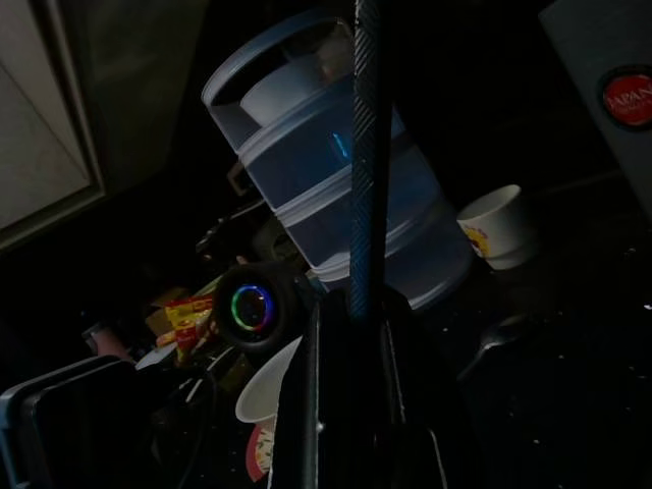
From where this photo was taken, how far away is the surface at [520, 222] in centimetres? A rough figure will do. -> 48 centimetres
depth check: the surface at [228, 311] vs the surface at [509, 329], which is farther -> the surface at [228, 311]
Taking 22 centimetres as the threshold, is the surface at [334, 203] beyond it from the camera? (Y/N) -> Y
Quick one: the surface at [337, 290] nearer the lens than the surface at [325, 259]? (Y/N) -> Y
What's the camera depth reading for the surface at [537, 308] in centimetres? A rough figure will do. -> 40 centimetres
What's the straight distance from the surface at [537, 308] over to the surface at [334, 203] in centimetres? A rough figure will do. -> 27 centimetres
